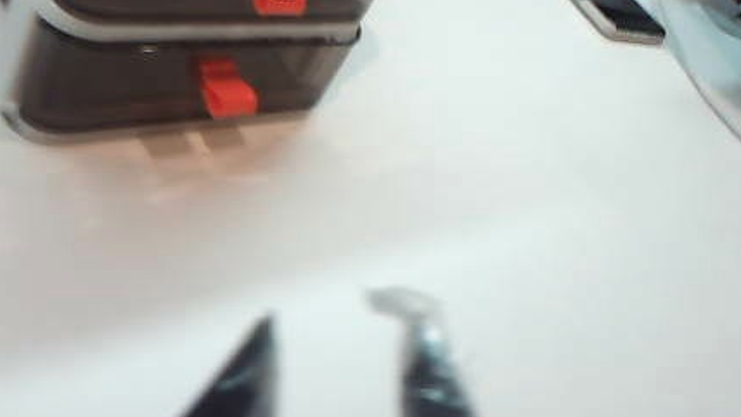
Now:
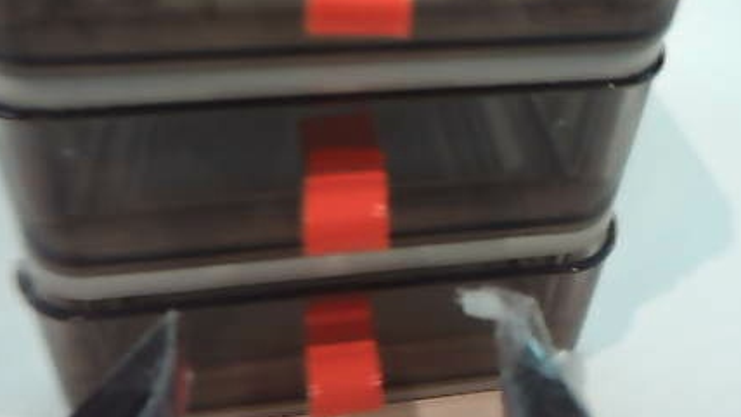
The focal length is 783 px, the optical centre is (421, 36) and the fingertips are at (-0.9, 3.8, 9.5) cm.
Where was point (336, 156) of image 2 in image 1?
out of view
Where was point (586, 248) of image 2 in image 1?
[351, 35]
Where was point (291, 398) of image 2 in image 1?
[171, 120]
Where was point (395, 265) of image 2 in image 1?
[266, 34]
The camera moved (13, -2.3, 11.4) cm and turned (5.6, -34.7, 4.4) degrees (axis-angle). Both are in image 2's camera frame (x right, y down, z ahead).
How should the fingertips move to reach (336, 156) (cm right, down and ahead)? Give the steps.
Same point in image 1: out of view, so can't triangulate
Depth ≈ 15.4 cm
Right of the camera = (x - centre x) × depth / focal length = (336 - 421) × 15.4 / 783 = -1.7 cm
Down from the camera = (y - centre y) × depth / focal length = (156 - 36) × 15.4 / 783 = 2.4 cm
Offset = (right, down, depth) - fingertips = (-1.7, 2.4, 15.4) - (-0.9, 3.8, 9.5) = (-0.8, -1.4, 5.9) cm
If I closed now, would that point be between the fingertips? no
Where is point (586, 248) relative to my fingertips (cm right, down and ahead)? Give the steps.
Same point in image 1: (351, 35)
Lens distortion: small
Without the rotation = (351, 35) rotated by (-5.6, 34.7, -4.4) degrees = (870, 105)
Parallax in x = 870 - 586 = 284 px
Pixels from centre = 870 - 421 = 449 px
Depth = (focal length × move right - pixels from centre × move ahead) / parallax = (783 × 13 - 449 × 11.4) / 284 = (10179 - 5118.6) / 284 = 5060.4 / 284 = 17.8 cm
Right of the camera = (x - centre x) × depth / focal length = (586 - 421) × 17.8 / 783 = 3.8 cm
Down from the camera = (y - centre y) × depth / focal length = (248 - 36) × 17.8 / 783 = 4.8 cm
Offset = (right, down, depth) - fingertips = (3.8, 4.8, 17.8) - (-0.9, 3.8, 9.5) = (4.7, 1.0, 8.3) cm
If I closed now, would that point be between the fingertips? no
